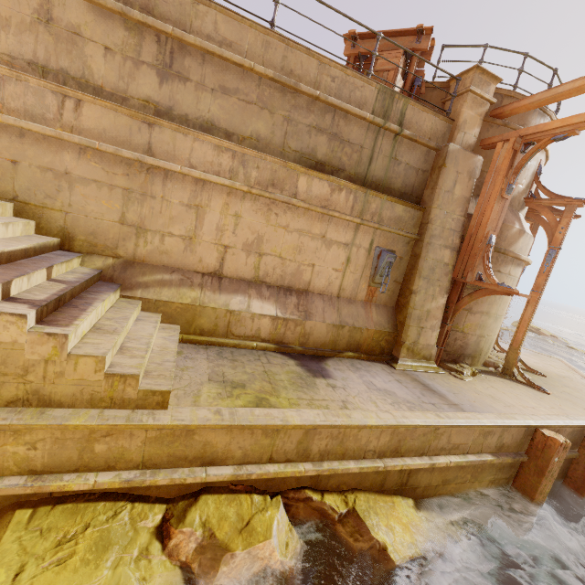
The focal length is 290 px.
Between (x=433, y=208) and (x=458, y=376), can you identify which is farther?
(x=458, y=376)

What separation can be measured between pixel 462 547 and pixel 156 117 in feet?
29.2

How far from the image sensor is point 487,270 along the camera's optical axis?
6.76 metres

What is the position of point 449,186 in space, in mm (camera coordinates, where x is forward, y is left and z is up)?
(6824, -3657, 2484)

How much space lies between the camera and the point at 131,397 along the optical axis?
3.38m

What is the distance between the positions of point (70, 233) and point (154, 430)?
149 inches

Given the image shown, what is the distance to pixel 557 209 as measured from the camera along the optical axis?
29.2ft

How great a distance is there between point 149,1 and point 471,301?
859 centimetres

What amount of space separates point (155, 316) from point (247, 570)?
3.83m

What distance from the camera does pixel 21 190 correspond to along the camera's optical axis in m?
4.68

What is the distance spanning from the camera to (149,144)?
5047 millimetres

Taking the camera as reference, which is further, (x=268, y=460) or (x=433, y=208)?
(x=433, y=208)

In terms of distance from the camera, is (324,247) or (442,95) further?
(442,95)

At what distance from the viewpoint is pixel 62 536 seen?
9.77 feet

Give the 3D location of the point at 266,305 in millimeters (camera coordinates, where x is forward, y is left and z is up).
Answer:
(6109, 544, -277)

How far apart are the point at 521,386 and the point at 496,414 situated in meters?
3.08

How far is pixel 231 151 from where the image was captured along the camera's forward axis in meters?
5.46

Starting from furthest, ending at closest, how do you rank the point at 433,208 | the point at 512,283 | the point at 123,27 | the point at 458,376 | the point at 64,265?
the point at 512,283 > the point at 458,376 > the point at 433,208 > the point at 123,27 > the point at 64,265

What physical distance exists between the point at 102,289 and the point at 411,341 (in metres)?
6.51

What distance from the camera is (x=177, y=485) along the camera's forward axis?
12.0 feet

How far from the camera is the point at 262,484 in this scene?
405 cm

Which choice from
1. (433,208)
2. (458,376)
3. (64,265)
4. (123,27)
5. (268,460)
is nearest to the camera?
(268,460)

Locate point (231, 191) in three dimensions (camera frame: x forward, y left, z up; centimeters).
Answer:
(564, 117, 195)
